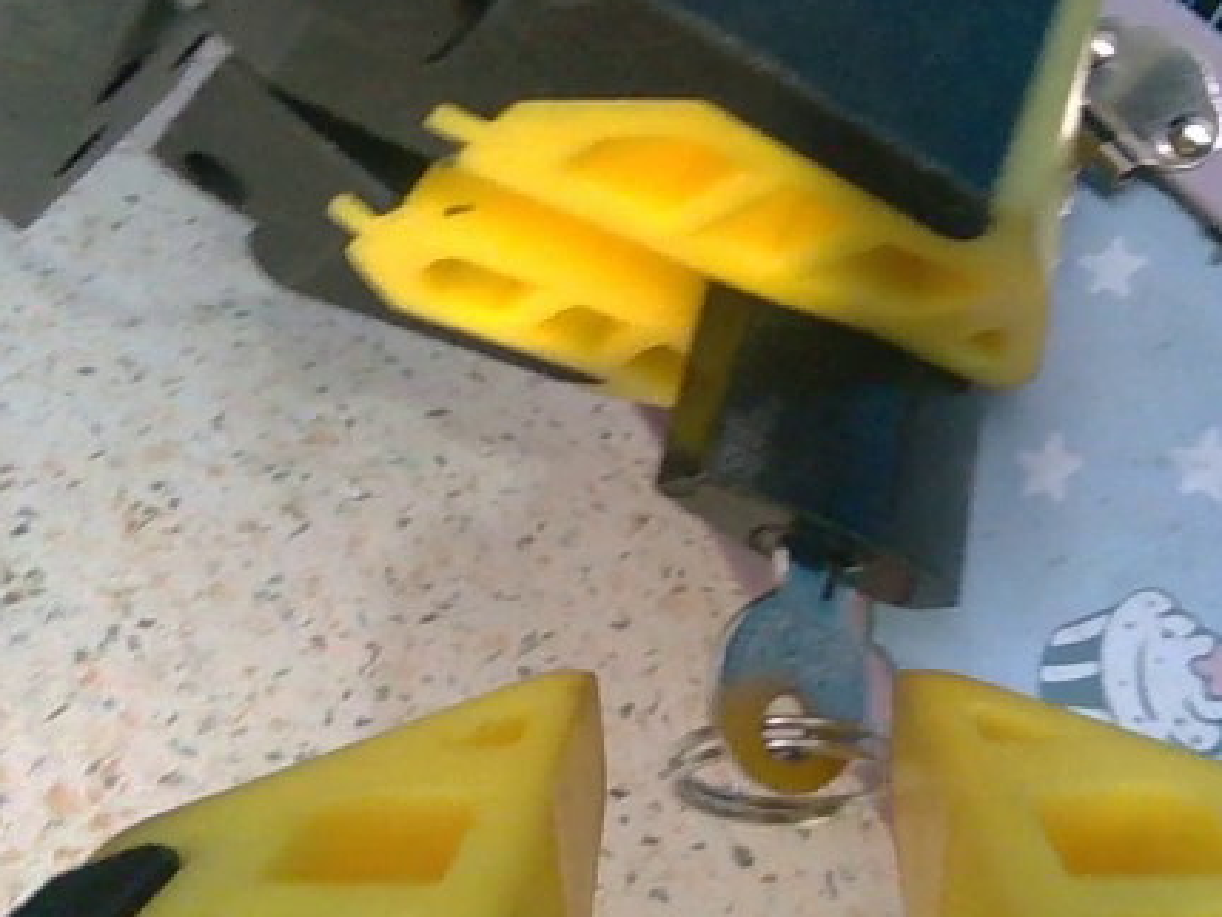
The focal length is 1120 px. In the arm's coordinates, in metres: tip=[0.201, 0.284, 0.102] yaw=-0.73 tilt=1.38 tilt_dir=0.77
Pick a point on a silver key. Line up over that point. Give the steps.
Silver key: pixel (799, 653)
Where the gripper would land: (747, 730)
Offset right in the image ≈ 0.004 m
Offset up in the image ≈ 0.006 m
Image right, in the arm's axes = (cos(yaw), sin(yaw)) = (cos(-0.73), sin(-0.73)) = (0.745, -0.667)
Image up, in the arm's axes = (-sin(yaw), cos(yaw)) = (0.667, 0.745)
Move = offset right · image right + offset up · image up = 0.004 · (0.745, -0.667) + 0.006 · (0.667, 0.745) = (0.007, 0.002) m
New position = tip + move = (0.201, 0.284) + (0.007, 0.002) = (0.208, 0.286) m
Length of the move = √(0.007² + 0.002²) = 0.007 m
Lined up before moving (within 0.02 m)? 0.007 < 0.02, so yes
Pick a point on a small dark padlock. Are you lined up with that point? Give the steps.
Small dark padlock: pixel (818, 434)
Where the gripper would land: (747, 730)
Offset right in the image ≈ 0.000 m
Offset up in the image ≈ 0.018 m
Image right, in the arm's axes = (cos(yaw), sin(yaw)) = (cos(-0.73), sin(-0.73)) = (0.745, -0.667)
Image up, in the arm's axes = (-sin(yaw), cos(yaw)) = (0.667, 0.745)
Move = offset right · image right + offset up · image up = 0.000 · (0.745, -0.667) + 0.018 · (0.667, 0.745) = (0.012, 0.013) m
New position = tip + move = (0.201, 0.284) + (0.012, 0.013) = (0.213, 0.297) m
Length of the move = √(0.012² + 0.013²) = 0.018 m
Lined up (within 0.02 m)? 0.018 < 0.02, so yes
